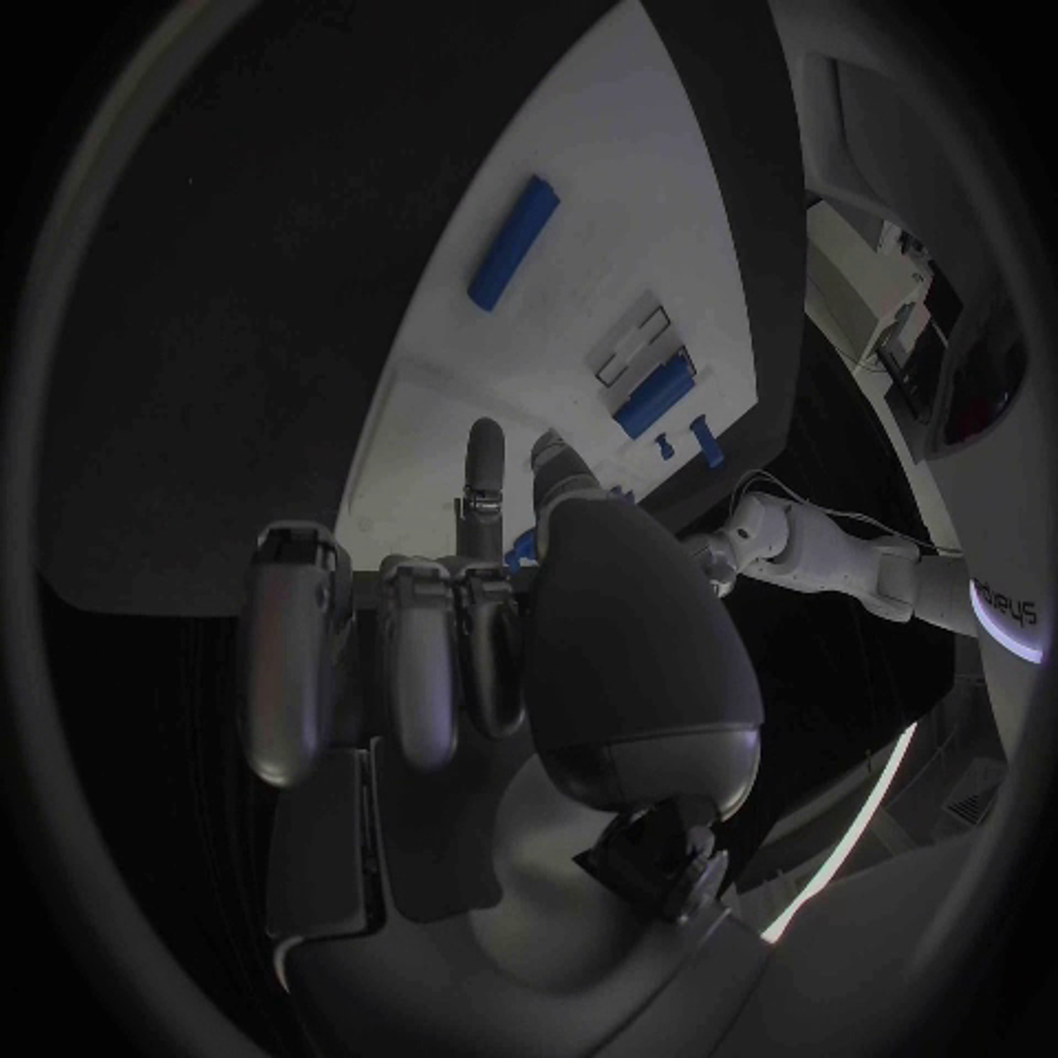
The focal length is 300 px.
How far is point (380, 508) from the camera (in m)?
0.20
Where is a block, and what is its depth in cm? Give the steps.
Pixel: (651, 397)
Edges: (623, 429), (690, 362)
Size in pixels = √((690 - 623)² + (429 - 362)²) = 95 px
True size ≈ 6.3 cm
Distance from the camera = focal length × true size / size in pixels = 300 × 6.3 / 95 = 19.9 cm
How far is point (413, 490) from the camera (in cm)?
20.3
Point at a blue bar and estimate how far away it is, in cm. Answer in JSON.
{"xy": [512, 241], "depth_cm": 10.0}
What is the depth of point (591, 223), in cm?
11.2
